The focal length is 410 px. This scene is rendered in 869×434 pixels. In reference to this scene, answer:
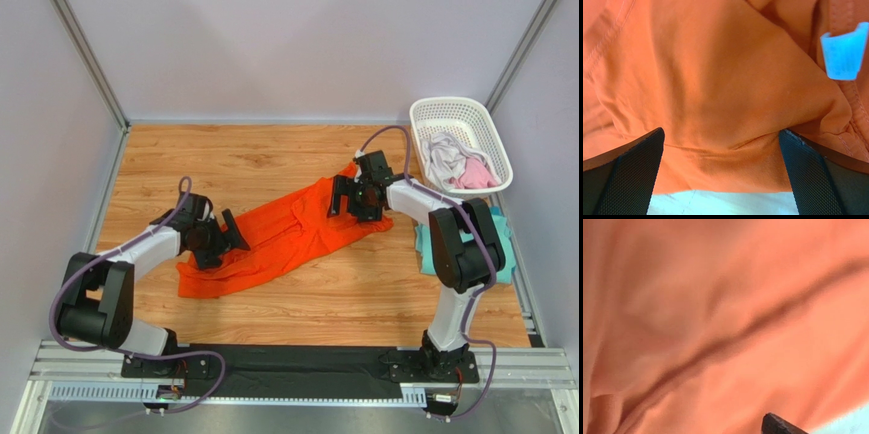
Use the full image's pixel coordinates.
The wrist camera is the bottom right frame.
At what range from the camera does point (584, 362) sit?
0.136m

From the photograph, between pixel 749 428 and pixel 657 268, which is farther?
pixel 749 428

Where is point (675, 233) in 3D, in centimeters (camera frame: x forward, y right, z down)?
(14.1, -1.8, -3.1)

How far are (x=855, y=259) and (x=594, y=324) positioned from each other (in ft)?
0.431

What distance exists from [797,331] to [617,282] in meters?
0.097

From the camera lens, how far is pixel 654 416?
0.171 m

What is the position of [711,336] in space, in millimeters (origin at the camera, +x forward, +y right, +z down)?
(173, -7, 4)

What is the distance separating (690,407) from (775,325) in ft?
0.172

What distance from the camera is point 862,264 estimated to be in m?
0.216

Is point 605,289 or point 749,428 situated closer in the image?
point 605,289

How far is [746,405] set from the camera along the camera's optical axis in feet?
0.676

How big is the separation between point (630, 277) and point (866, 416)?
26.2 centimetres

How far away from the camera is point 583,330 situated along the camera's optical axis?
13.1cm

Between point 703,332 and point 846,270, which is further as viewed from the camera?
point 846,270

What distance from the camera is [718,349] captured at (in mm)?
179

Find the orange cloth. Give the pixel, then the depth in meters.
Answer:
(709, 280), 0.158 meters

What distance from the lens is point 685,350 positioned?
16.6 centimetres

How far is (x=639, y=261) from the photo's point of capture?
0.448ft
